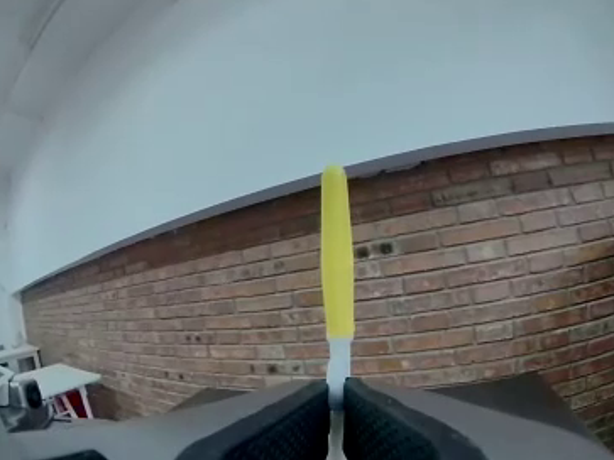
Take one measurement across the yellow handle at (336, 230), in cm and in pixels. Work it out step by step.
Physical size: about 8.3 cm
Endpoints: (335, 166), (339, 337)
Apparent size = sqrt((339 - 335)^2 + (337 - 166)^2) = 171 px
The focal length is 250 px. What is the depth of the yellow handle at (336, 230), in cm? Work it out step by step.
Depth = focal length * physical size / apparent size = 250 * 8.3 / 171 = 12.1 cm
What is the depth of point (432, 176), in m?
0.710
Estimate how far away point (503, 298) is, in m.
0.656
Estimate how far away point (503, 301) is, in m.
0.656
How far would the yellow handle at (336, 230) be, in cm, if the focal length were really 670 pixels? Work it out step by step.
Depth = focal length * physical size / apparent size = 670 * 8.3 / 171 = 32.5 cm
